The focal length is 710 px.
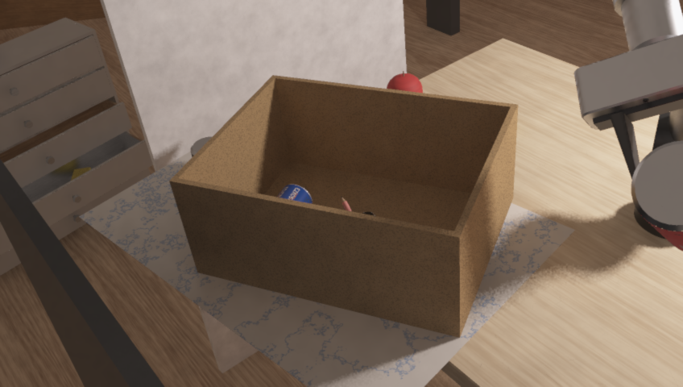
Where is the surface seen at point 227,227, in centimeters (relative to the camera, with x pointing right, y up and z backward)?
(-15.4, -4.6, -96.8)

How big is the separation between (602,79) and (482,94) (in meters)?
0.736

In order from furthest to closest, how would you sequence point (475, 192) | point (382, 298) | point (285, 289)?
point (285, 289), point (382, 298), point (475, 192)

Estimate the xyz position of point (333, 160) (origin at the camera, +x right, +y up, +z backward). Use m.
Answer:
(-0.014, 0.056, -1.217)

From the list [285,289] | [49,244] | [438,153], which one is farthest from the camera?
[438,153]

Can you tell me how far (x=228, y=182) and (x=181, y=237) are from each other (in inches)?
5.05

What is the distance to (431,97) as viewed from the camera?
1061 mm

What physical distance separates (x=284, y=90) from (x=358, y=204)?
22.2cm

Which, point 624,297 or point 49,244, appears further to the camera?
point 624,297

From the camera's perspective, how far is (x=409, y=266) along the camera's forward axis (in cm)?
87.0

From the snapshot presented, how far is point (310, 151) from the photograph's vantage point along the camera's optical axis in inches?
48.26

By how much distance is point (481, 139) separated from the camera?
1.071 metres

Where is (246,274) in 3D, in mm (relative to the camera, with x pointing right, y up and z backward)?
(-134, -115, -1014)

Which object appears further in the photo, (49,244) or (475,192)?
(475,192)

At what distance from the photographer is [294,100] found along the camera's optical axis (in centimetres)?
117.1

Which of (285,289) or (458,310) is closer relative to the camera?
(458,310)

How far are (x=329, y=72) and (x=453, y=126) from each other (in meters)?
0.736

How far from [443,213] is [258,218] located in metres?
0.319

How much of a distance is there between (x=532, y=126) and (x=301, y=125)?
41.6cm

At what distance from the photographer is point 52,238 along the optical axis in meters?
0.671

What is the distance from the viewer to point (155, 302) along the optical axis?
2.249 m

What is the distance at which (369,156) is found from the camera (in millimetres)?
1178

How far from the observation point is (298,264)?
3.127 ft
